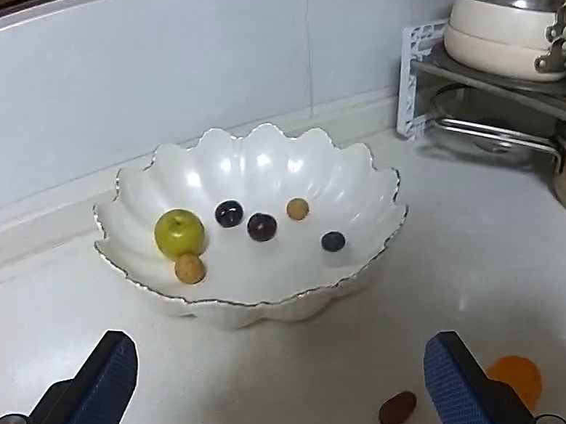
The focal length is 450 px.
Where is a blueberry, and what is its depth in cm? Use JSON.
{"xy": [230, 211], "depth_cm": 45.1}
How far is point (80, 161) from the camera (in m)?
0.459
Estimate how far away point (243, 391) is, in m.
0.312
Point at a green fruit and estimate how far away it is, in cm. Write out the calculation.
Location: (177, 231)
Endpoints: (155, 238), (203, 228)
Size in the image = sqrt((203 - 155)^2 + (238 - 228)^2) = 49 px
Physical size ≈ 4.6 cm
Distance from the camera = focal length * physical size / size in the image = 450 * 4.6 / 49 = 42.2 cm
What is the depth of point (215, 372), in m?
0.327
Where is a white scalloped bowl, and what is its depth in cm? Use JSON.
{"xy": [283, 280], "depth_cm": 39.8}
